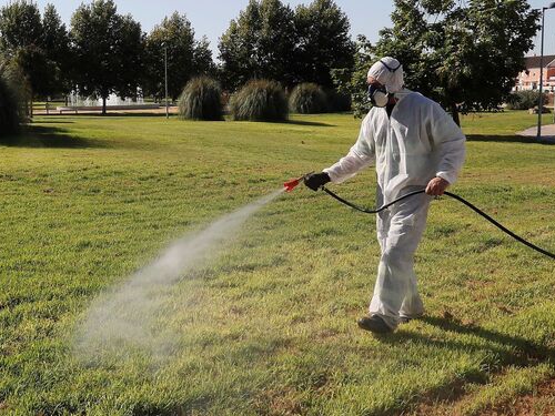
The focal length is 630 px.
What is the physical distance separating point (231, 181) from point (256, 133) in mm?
14139

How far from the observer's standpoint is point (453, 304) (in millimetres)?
5033

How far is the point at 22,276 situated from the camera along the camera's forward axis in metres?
5.23

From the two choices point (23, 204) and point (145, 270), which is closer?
point (145, 270)

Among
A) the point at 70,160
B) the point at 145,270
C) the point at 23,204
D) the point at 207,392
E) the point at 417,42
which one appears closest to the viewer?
the point at 207,392

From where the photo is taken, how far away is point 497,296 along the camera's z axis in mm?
5269

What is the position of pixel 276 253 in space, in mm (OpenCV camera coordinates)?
(-7, 467, 6469)

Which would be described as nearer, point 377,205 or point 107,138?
point 377,205

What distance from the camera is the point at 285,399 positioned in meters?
3.39

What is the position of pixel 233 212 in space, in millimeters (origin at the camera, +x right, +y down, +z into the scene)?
(-607, 61, 8684)

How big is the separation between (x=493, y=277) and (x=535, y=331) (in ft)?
4.34

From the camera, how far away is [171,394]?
3.34 m

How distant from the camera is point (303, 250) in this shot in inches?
262

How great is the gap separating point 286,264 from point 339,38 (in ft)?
220

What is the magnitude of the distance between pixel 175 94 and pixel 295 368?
205 ft

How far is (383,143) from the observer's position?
4.40 m

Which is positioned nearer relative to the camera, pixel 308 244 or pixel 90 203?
pixel 308 244

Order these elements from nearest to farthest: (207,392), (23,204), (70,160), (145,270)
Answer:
(207,392) < (145,270) < (23,204) < (70,160)

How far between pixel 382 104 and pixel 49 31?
57.1 m

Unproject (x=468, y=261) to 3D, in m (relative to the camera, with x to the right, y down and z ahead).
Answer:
(1.90, 0.53, 6.36)

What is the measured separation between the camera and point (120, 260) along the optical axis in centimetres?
597

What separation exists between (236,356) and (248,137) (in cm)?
1950

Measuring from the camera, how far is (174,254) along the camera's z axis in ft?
20.9
